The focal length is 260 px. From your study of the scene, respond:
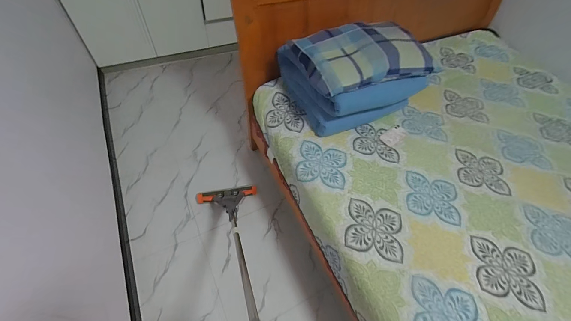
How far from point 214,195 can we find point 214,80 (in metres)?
1.12

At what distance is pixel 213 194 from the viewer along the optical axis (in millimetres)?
1451

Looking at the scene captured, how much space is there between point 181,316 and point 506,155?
158.2cm

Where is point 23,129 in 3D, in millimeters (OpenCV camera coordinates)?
(-895, -108, 885)

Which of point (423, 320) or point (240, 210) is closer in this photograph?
point (423, 320)

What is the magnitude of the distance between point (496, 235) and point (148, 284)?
144.5 centimetres

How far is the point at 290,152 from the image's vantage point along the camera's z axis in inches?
43.17

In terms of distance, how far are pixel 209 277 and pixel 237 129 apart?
0.97 meters

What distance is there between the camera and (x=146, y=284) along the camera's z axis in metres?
1.19

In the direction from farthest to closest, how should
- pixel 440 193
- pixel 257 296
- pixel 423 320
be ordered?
pixel 257 296 > pixel 440 193 > pixel 423 320

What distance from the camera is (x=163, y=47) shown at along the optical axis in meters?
2.00

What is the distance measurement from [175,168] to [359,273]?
3.978 feet

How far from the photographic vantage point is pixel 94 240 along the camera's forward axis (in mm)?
1076

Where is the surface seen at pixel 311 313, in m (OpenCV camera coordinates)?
(0.122, 0.708, 1.195)

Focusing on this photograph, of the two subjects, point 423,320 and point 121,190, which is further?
point 121,190

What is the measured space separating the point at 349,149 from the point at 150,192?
112.9 centimetres

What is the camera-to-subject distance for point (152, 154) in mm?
1620

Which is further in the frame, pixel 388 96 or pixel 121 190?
pixel 121 190

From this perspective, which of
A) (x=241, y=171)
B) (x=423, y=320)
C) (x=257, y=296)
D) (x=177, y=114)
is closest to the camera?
(x=423, y=320)

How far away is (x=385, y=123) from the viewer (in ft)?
3.95

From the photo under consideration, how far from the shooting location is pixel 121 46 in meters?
1.87

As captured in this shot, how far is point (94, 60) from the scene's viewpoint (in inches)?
72.40

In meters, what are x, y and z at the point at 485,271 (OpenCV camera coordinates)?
(0.671, 0.374, 0.868)
